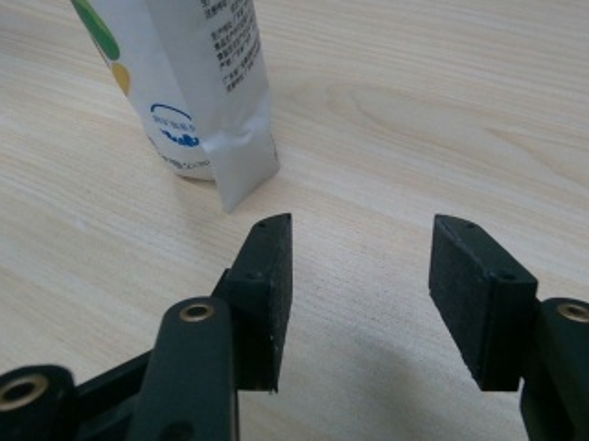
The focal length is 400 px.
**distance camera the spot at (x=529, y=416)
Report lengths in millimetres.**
Approximately 66 millimetres.

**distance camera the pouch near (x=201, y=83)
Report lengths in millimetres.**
Approximately 117 millimetres.

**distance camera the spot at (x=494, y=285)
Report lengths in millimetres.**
Approximately 66 millimetres.

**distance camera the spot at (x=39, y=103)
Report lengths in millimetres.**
Approximately 214 millimetres.

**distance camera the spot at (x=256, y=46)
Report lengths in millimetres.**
Approximately 133 millimetres.

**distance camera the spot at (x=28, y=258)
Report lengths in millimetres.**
Approximately 154 millimetres.

